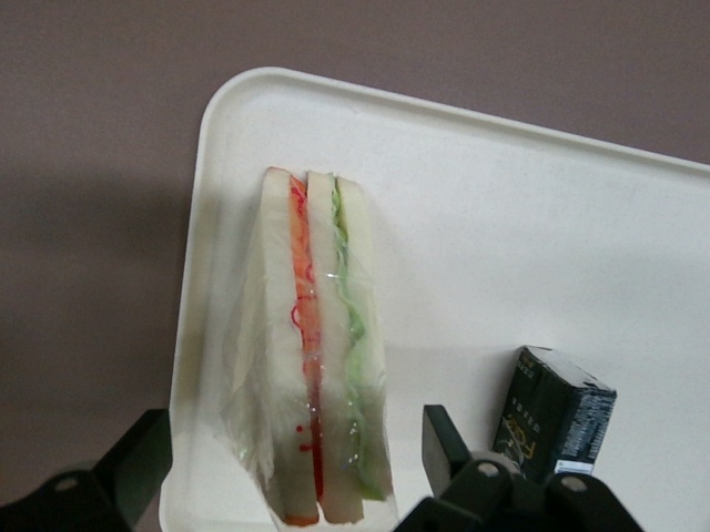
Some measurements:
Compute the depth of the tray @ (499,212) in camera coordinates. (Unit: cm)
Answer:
23.5 cm.
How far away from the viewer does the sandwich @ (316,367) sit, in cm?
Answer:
14.4 cm.
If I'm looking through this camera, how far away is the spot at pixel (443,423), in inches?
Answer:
5.2 in.
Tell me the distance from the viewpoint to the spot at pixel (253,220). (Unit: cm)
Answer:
22.0 cm.
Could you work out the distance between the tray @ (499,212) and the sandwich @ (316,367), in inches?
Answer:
5.7 in.
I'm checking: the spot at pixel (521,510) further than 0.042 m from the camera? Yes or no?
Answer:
Yes.
